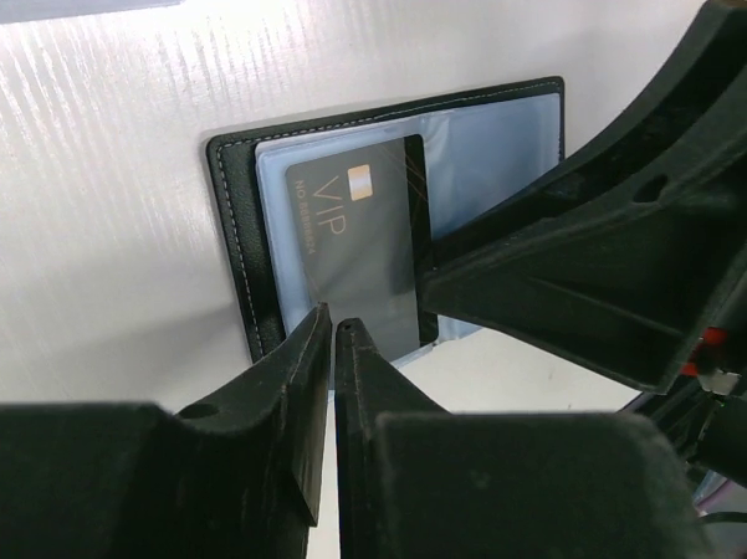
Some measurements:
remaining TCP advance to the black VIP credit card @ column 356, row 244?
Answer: About 3.4 cm along the axis.
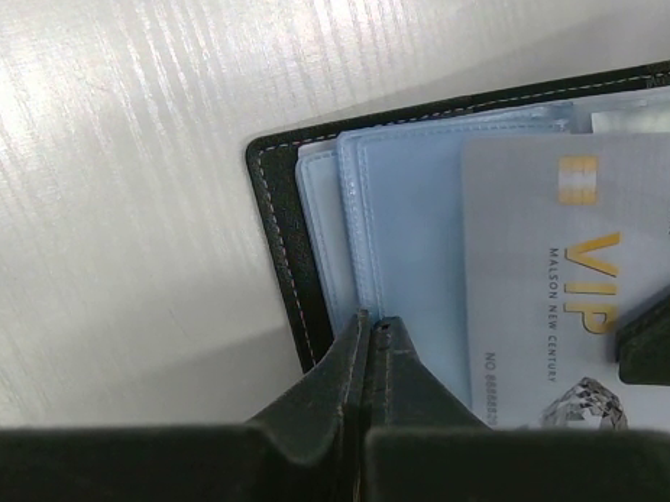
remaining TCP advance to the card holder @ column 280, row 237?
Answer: About 1.5 cm along the axis.
